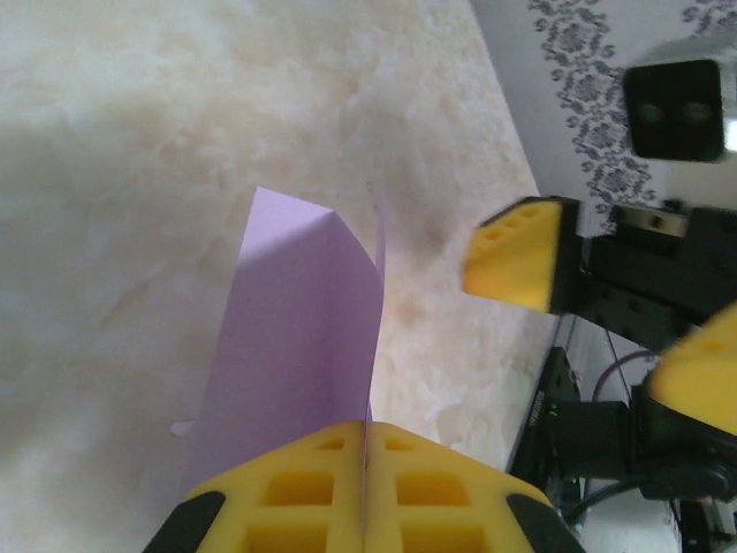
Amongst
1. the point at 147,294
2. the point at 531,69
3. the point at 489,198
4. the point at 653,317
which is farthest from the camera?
the point at 531,69

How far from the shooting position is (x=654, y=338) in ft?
0.678

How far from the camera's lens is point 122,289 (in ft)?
0.492

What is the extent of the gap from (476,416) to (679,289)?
163 millimetres

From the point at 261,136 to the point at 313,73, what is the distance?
65 mm

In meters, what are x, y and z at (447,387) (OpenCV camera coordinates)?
(0.056, 0.070, 0.294)

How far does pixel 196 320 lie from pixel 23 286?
0.055m

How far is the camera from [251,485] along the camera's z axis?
0.219 ft

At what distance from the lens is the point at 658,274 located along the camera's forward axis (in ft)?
0.668

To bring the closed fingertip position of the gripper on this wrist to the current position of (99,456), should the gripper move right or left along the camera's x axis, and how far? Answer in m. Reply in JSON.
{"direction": "left", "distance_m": 0.080}

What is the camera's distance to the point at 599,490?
1.207ft

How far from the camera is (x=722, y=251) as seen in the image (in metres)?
0.178

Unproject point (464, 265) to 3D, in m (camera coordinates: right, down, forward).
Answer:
(0.049, -0.007, 0.212)

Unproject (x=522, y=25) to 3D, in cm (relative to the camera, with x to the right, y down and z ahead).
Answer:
(19.1, -30.2, 53.2)

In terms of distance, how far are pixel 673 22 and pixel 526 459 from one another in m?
0.468

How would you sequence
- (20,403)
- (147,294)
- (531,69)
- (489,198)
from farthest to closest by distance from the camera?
1. (531,69)
2. (489,198)
3. (147,294)
4. (20,403)

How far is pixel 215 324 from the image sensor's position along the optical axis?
0.573ft

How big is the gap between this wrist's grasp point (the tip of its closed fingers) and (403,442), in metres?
0.015

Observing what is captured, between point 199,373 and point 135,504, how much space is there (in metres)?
0.045

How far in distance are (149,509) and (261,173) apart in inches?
5.50

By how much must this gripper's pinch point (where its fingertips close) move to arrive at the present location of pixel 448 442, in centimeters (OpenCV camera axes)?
(5.4, 6.7, 18.9)

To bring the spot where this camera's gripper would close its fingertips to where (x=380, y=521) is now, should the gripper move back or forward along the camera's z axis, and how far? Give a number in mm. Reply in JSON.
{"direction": "back", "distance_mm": 36}

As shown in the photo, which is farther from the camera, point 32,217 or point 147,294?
point 147,294

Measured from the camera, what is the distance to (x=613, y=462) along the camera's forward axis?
341 millimetres

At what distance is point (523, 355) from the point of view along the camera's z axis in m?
0.402

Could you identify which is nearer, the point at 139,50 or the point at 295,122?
the point at 139,50

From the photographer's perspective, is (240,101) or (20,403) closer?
(20,403)
